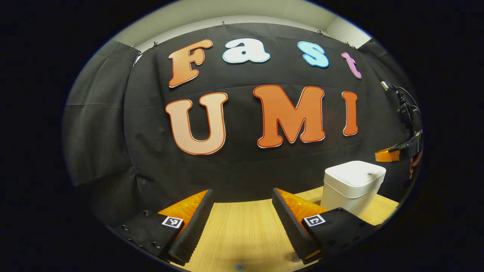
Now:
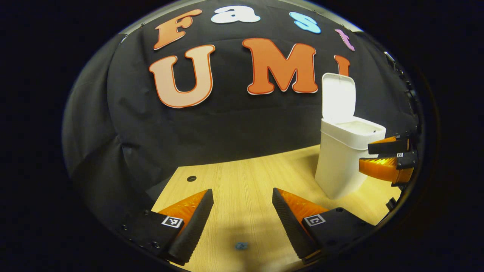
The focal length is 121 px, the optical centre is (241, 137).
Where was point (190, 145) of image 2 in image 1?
[201, 187]
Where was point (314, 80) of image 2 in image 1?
[322, 127]
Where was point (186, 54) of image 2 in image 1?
[201, 101]
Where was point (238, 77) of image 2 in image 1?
[249, 129]
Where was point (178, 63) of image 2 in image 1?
[193, 109]
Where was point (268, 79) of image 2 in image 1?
[277, 132]
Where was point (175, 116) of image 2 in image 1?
[189, 160]
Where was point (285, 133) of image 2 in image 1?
[292, 180]
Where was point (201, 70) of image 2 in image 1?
[214, 121]
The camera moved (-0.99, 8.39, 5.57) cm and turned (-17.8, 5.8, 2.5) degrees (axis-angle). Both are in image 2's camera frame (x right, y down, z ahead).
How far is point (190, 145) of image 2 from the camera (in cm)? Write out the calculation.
Same point in image 1: (201, 187)
Lens distortion: too large to triangulate
Estimated depth ≈ 58.7 cm
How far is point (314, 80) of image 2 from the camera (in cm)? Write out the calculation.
Same point in image 1: (322, 127)
Lens distortion: too large to triangulate
Estimated depth ≈ 46.7 cm
